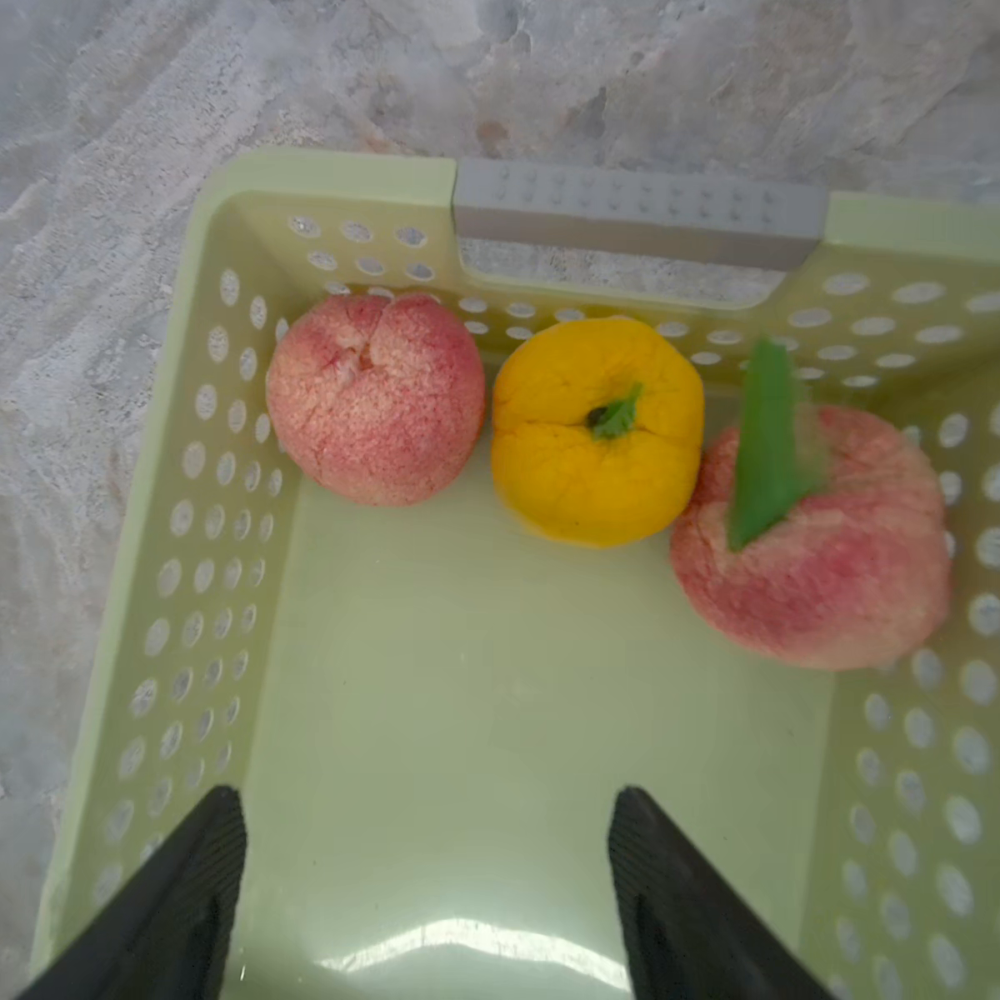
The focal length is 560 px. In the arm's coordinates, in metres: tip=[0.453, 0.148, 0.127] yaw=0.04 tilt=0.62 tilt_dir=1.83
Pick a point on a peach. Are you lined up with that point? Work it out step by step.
Peach: at (375, 377)
Spot straight below the gripper: (480, 694)
Error right in the picture: about -0.025 m
Error up in the picture: about 0.092 m
Picture right, in the arm's axes = (cos(yaw), sin(yaw)) = (cos(0.04), sin(0.04)) = (0.999, 0.040)
Picture up, in the arm's axes = (-sin(yaw), cos(yaw)) = (-0.040, 0.999)
Move = error right * picture right + error up * picture up = -0.025 * (0.999, 0.040) + 0.092 * (-0.040, 0.999) = (-0.029, 0.091) m
New position = tip + move = (0.453, 0.148) + (-0.029, 0.091) = (0.424, 0.239) m
Distance to move = sqrt((-0.029)^2 + 0.091^2) = 0.096 m
Lined up (within 0.02 m)? 0.096 >= 0.02, so no
